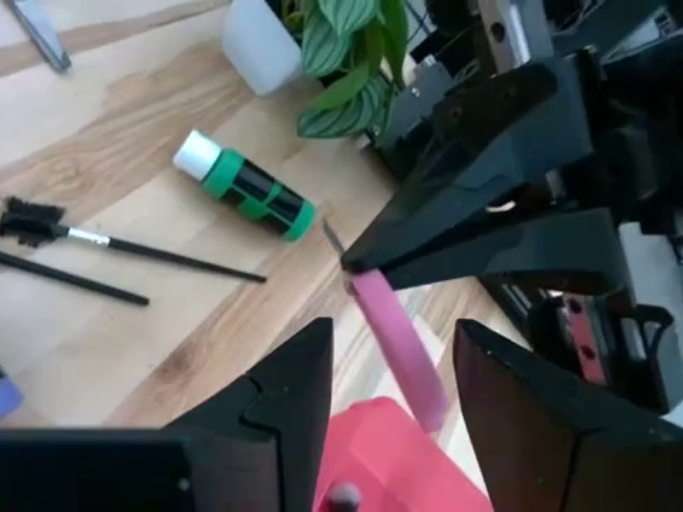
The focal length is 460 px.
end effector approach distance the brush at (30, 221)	13.5 cm.
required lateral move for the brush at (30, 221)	Left.
